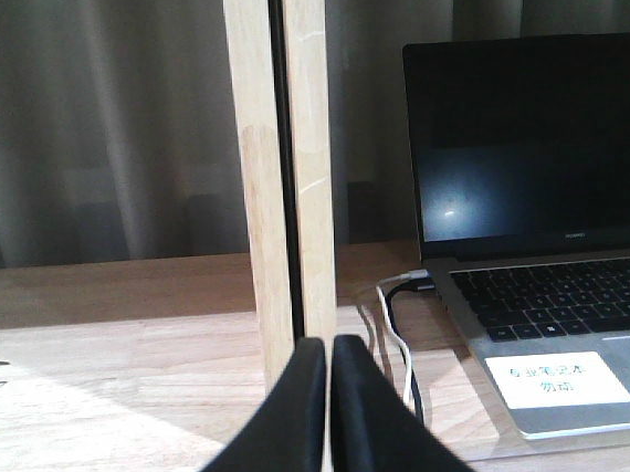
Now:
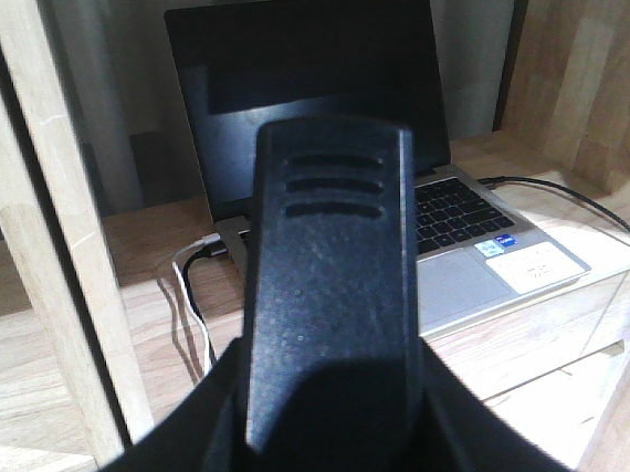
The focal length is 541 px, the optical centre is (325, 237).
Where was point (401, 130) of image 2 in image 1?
moved
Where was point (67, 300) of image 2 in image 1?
[284, 253]
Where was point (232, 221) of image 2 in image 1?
[442, 261]
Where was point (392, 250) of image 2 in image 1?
moved
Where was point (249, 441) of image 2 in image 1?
moved
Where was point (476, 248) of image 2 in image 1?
out of view
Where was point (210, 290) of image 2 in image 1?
[413, 324]
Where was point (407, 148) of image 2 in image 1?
moved
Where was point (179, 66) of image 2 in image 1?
[409, 98]
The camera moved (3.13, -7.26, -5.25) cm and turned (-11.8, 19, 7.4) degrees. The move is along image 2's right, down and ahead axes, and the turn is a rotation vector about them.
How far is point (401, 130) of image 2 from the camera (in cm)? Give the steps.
In image 1: it moved, so can't triangulate
Estimated depth ~ 10.3 cm
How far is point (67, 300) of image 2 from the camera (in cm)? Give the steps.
In image 1: (284, 253)
Lens distortion: small
Without the rotation = (284, 253) rotated by (11.8, -19, -7.4) degrees = (84, 155)
Parallax in y = 155 - 300 = -145 px
Pixels from centre = 155 - 237 = -82 px
Depth = (focal length * move down - pixels from centre * move ahead) / parallax = (541 * (-7.26) - (-82) * (-5.25)) / (-145) = (-3927.66 - 430.5) / (-145) = -4358.16 / (-145) = 30.1 cm
